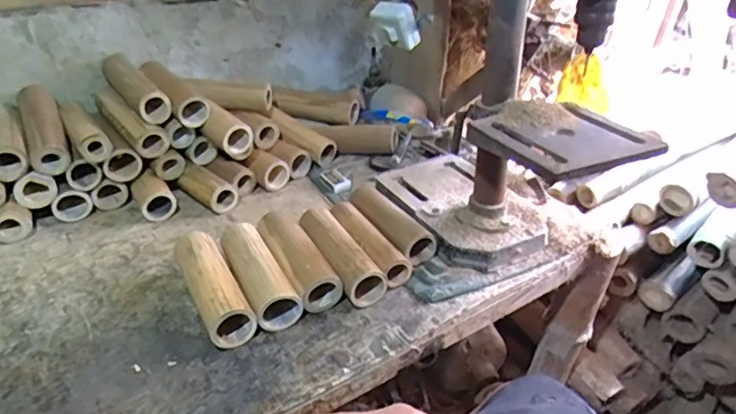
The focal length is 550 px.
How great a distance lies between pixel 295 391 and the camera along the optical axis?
608 millimetres

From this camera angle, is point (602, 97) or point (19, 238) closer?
point (19, 238)

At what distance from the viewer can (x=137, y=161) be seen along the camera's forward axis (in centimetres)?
88.5

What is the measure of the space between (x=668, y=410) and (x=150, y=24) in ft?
4.21

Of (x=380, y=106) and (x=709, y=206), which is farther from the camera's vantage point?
(x=380, y=106)

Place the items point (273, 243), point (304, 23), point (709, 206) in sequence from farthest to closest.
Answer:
point (304, 23) → point (709, 206) → point (273, 243)

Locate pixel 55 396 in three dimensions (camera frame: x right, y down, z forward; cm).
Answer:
(-34.0, 20.6, 59.5)

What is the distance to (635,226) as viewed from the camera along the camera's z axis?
1029mm

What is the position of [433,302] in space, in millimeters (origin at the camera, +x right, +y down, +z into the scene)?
(87, 127, 729)

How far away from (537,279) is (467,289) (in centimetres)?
11.9

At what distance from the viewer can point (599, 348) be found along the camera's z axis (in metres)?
1.09

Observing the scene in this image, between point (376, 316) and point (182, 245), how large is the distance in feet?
0.91

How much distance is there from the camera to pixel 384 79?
1.26 m

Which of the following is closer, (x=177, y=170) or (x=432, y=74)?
(x=177, y=170)

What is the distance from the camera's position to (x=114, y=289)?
0.74 metres

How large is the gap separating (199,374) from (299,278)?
16.3 centimetres

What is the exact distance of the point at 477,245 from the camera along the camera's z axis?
77.3cm

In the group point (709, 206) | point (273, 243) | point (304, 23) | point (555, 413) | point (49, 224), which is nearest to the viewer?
point (555, 413)

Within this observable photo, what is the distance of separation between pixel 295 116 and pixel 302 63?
160 mm

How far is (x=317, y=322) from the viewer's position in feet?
2.30

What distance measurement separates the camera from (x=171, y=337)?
0.67 metres

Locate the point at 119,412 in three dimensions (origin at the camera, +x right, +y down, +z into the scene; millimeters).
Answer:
(-264, 219, 581)

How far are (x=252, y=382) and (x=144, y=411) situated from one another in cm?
11.6
